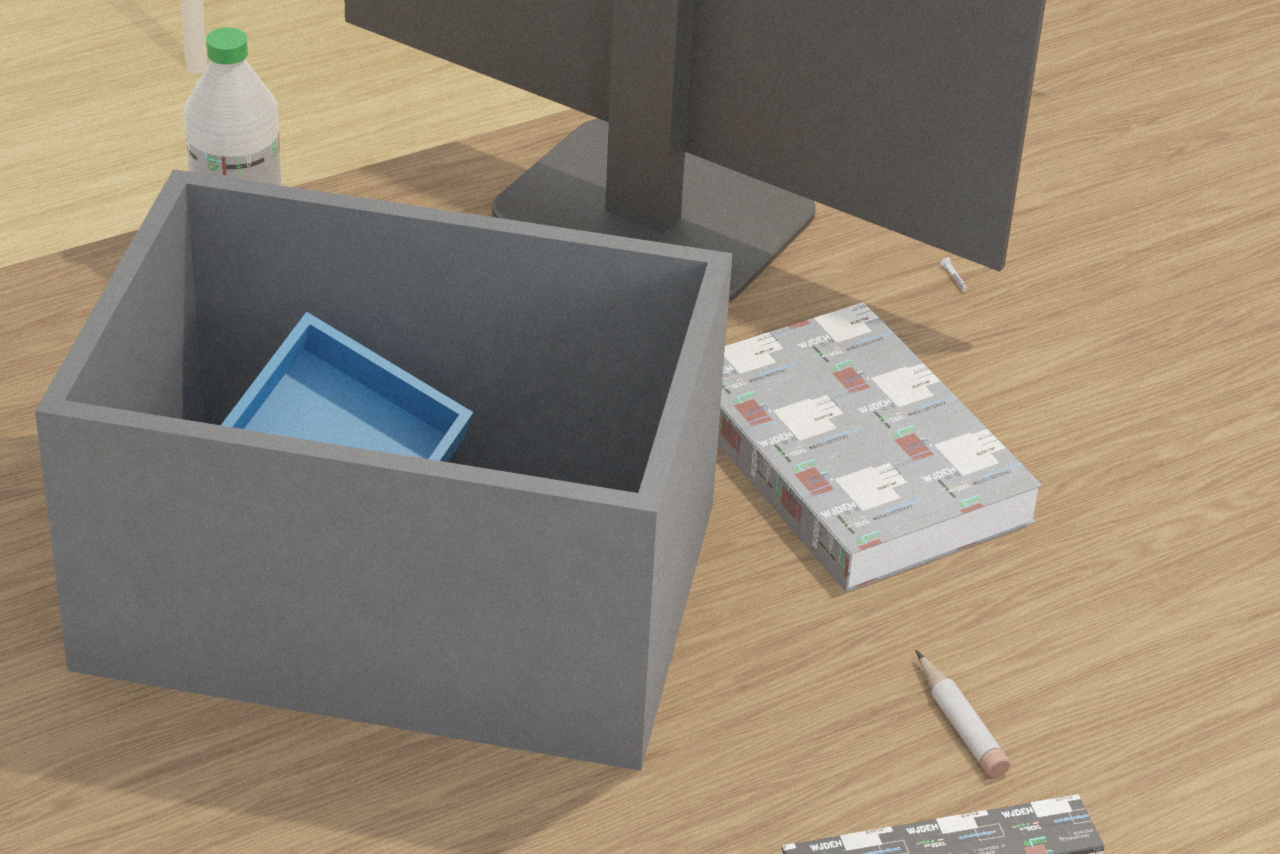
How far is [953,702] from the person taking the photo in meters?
1.825

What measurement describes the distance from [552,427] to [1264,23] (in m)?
0.903

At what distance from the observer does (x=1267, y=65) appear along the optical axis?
8.053 ft

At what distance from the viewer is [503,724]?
70.36 inches

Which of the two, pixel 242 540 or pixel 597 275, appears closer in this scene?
pixel 242 540

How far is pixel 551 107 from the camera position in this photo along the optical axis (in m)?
3.757

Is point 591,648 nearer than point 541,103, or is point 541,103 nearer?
point 591,648

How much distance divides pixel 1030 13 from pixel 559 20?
0.408 meters

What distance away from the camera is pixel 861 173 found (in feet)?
6.912

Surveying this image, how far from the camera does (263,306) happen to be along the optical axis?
1933 mm

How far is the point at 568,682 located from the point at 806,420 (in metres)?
0.343

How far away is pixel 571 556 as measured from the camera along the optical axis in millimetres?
1683

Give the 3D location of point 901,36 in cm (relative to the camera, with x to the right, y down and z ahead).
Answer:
(18.7, -27.9, 201.8)

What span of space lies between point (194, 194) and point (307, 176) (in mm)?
1743

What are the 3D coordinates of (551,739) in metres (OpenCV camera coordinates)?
(-0.056, 0.198, 1.787)

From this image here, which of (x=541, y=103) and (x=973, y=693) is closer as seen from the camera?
(x=973, y=693)

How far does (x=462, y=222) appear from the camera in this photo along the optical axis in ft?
6.095
